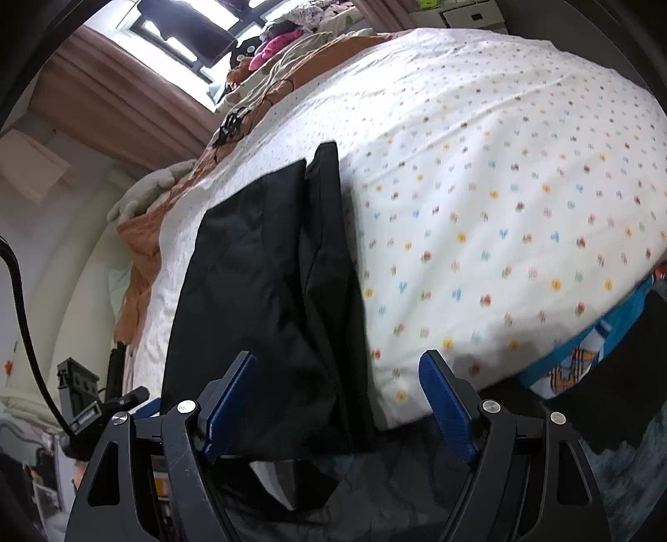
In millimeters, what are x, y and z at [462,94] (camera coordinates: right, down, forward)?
(148, -229, 212)

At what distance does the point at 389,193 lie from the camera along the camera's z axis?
22.6 cm

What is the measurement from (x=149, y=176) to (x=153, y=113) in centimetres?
53.4

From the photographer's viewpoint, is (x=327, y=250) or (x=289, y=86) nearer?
(x=327, y=250)

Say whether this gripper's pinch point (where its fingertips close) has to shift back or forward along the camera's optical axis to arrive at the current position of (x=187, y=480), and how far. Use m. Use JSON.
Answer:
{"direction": "back", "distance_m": 0.090}

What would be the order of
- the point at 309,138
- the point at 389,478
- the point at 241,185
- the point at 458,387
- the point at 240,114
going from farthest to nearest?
the point at 240,114
the point at 241,185
the point at 309,138
the point at 389,478
the point at 458,387

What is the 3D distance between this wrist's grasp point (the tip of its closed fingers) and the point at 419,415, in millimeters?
75

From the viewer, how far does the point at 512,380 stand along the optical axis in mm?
118

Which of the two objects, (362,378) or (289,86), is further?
(289,86)

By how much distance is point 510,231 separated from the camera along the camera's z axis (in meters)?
0.142

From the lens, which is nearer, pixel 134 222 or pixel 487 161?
pixel 487 161

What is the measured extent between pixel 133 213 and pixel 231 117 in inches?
29.00

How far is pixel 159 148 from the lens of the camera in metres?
1.291

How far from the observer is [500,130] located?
170mm

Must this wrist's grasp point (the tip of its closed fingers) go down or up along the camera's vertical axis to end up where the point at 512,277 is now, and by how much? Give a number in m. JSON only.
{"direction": "up", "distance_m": 0.043}

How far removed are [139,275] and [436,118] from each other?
1.377 meters

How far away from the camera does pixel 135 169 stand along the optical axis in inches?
52.69

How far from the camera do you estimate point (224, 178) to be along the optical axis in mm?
720

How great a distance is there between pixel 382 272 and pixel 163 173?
4.911 ft

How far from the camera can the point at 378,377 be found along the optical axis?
0.169m

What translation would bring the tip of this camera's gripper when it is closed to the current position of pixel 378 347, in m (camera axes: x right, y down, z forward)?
(0.028, 0.005, 0.046)

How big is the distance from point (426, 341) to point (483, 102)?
0.259 metres

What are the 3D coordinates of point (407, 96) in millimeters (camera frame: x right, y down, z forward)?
(98, -268, 278)

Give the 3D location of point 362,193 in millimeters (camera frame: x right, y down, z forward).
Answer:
(26, -96, 249)

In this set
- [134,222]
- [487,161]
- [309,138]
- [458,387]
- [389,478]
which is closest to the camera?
[458,387]

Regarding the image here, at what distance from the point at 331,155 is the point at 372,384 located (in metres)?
0.233

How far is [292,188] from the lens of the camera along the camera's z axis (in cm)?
25.1
